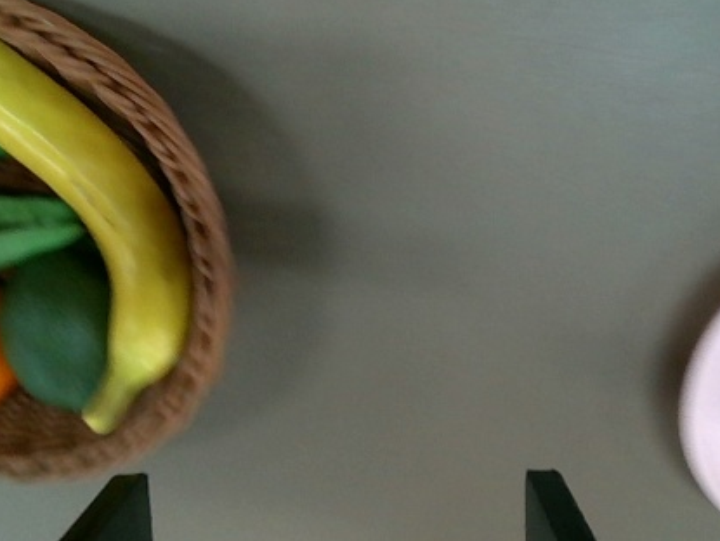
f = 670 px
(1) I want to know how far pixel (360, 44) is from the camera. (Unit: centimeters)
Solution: Approximately 32.7 centimeters
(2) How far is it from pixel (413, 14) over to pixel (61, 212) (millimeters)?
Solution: Approximately 196 millimeters
